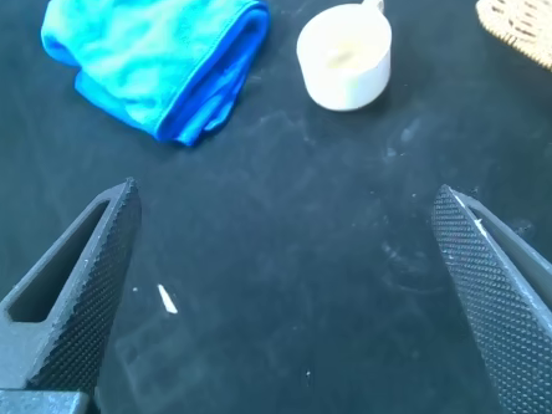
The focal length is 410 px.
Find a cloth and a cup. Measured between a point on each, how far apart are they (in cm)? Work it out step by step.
Cloth: at (161, 44), depth ~ 28.8 cm
Cup: at (346, 36), depth ~ 25.1 cm
Offset in the image plane ~ 12.5 cm
Depth offset = 28.8 - 25.1 = 3.7 cm
Total distance = sqrt(offset in the image plane**2 + depth offset**2) = sqrt(12.5**2 + 3.7**2) = 13.0 cm
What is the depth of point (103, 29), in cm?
31.0
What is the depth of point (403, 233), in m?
0.226
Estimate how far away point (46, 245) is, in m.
0.295
